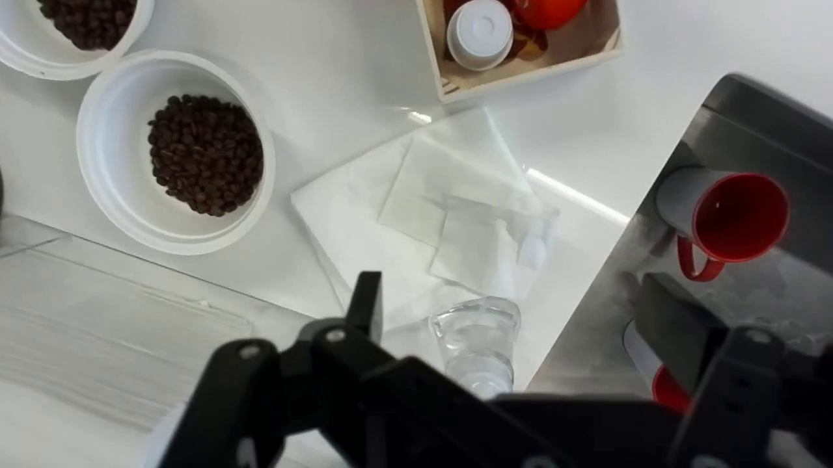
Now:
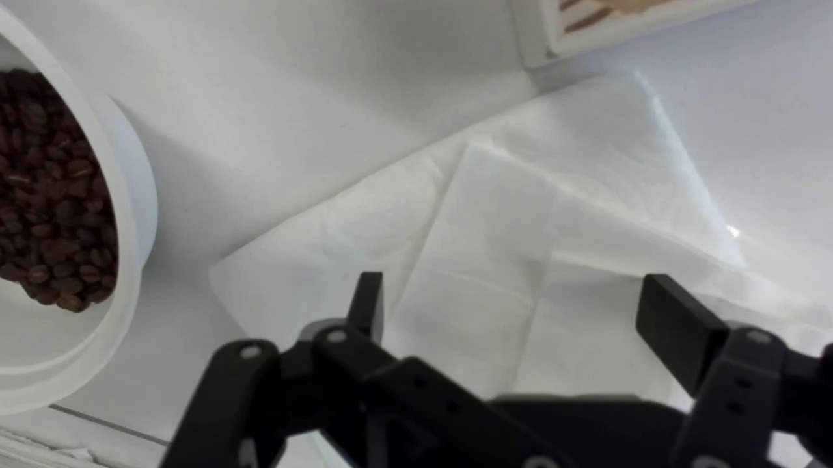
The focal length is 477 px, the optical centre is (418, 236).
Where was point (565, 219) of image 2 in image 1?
[458, 171]
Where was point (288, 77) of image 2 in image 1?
[333, 104]
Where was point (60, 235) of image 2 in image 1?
[215, 176]
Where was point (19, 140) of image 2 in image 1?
[202, 130]
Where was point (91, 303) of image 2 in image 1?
[226, 212]
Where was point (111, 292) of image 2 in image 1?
[240, 206]
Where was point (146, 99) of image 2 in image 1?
[263, 111]
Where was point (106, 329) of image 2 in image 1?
[255, 211]
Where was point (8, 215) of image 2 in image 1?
[191, 166]
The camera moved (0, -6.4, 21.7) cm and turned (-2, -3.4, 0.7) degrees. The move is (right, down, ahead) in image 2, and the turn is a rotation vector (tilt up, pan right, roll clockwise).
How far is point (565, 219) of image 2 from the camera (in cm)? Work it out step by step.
In image 1: (458, 171)
Lens distortion: small
With the camera's turn undone = (458, 171) rotated by (2, 3.4, -0.7) degrees = (486, 153)
Shift in x = 486 - 565 = -79 px
Pixels from centre = 486 - 418 = 68 px
Depth = (focal length × move right - pixels from centre × move ahead) / shift = (477 × 0 - 68 × 21.7) / (-79) = (0 - 1475.6) / (-79) = -1475.6 / (-79) = 18.7 cm
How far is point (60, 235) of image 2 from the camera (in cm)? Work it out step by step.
In image 1: (215, 176)
Lens distortion: small
With the camera's turn undone = (215, 176) rotated by (2, 3.4, -0.7) degrees = (246, 163)
Shift in x = 246 - 60 = 186 px
Pixels from centre = 246 - 418 = -172 px
Depth = (focal length × move right - pixels from centre × move ahead) / shift = (477 × 0 - (-172) × 21.7) / 186 = (0 - (-3732.4)) / 186 = 3732.4 / 186 = 20.1 cm
